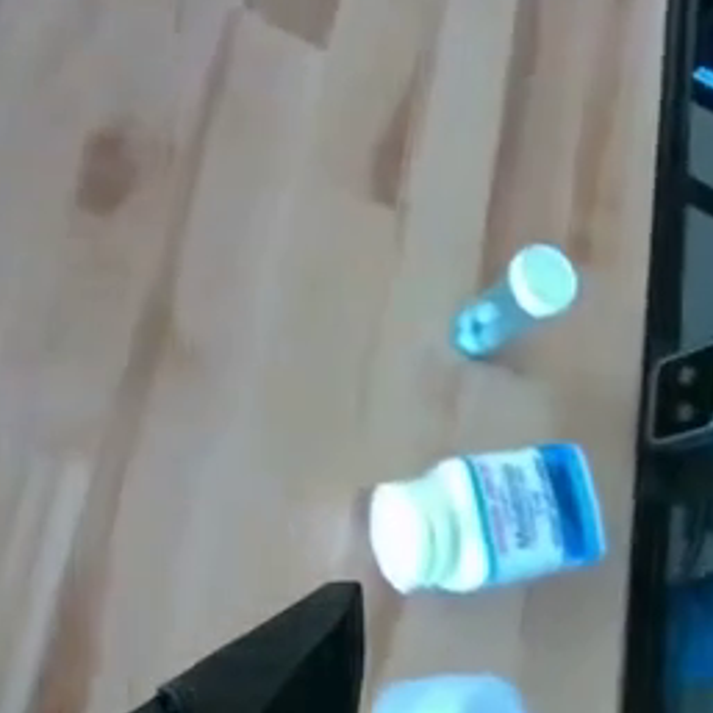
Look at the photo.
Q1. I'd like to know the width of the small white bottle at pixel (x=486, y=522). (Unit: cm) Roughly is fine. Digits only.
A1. 5

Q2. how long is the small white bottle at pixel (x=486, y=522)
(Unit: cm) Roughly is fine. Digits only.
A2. 9

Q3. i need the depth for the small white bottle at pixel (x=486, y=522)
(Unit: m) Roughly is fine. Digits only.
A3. 0.33

